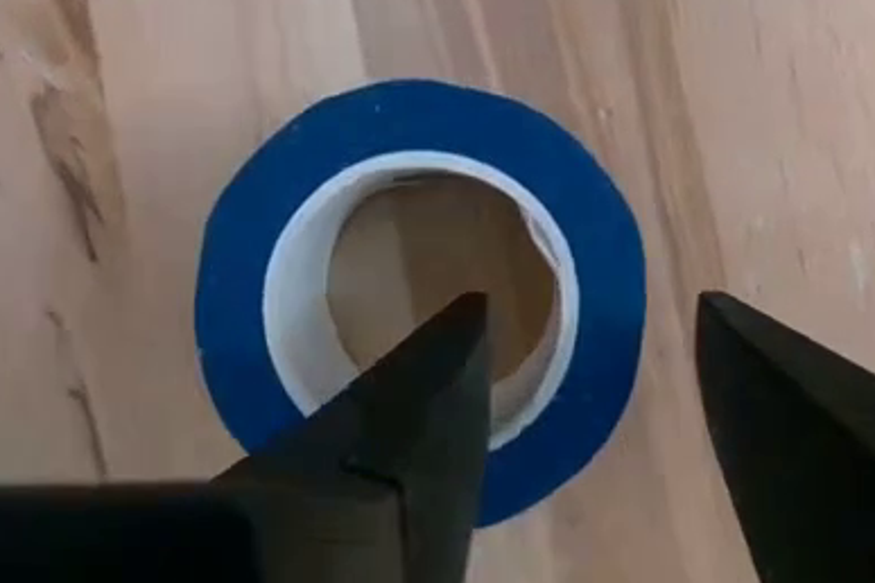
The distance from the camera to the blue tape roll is 9.8 centimetres.
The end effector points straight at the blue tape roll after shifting 2.3 centimetres left and 3.1 centimetres up.
